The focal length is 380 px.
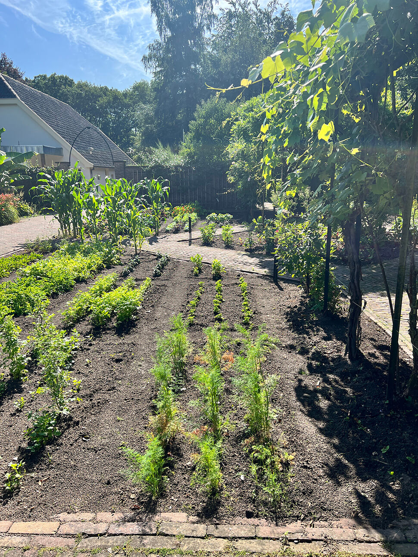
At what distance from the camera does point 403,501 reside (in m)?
2.45

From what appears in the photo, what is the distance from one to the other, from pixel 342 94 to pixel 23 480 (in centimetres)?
378

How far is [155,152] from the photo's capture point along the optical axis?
2420 centimetres

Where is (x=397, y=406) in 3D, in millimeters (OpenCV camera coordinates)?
(1660, 1123, 3311)

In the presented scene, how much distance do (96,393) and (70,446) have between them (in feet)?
2.45

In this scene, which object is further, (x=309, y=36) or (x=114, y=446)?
(x=114, y=446)

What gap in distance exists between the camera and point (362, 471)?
273cm

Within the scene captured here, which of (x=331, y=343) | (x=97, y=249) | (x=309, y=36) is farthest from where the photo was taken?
(x=97, y=249)

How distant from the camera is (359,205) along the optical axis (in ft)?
11.3

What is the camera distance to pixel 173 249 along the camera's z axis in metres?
11.0

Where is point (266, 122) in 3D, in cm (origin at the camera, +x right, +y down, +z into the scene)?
(56, -151, 363)

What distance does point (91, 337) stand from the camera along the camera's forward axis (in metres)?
5.02

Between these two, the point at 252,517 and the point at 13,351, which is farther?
the point at 13,351

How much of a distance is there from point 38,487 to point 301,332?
3501mm

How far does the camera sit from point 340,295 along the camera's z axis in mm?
6488

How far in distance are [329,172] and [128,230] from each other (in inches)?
330

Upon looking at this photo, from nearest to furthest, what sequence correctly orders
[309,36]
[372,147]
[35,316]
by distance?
[309,36]
[372,147]
[35,316]

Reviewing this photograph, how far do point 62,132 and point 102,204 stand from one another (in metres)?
15.9

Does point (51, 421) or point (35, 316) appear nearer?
point (51, 421)

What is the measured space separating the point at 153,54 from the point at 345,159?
40.5m

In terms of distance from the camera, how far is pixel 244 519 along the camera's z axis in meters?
2.39

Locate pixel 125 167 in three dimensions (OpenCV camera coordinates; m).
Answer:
(-4.76, -6.32, 21.45)

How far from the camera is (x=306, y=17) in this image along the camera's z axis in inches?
83.9
